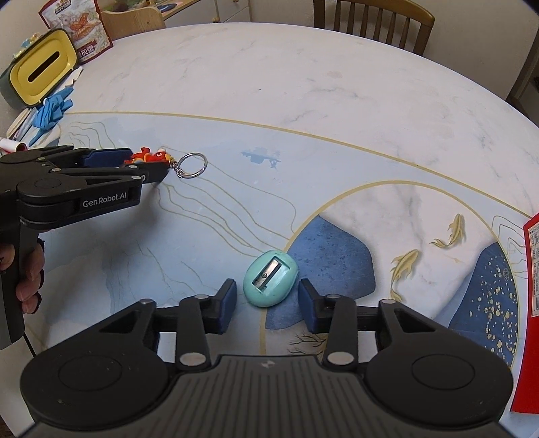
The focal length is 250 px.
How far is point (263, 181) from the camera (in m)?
0.212
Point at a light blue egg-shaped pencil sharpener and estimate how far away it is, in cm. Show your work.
Pixel: (270, 279)
Edges: (254, 305), (284, 252)
Size in pixels = sqrt((284 - 254)**2 + (305 - 252)**2) = 61 px
Physical size ~ 3.9 cm
Distance = focal length * physical size / size in pixels = 250 * 3.9 / 61 = 16.0 cm
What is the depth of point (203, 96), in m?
0.275
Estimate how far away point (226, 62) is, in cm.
31.0
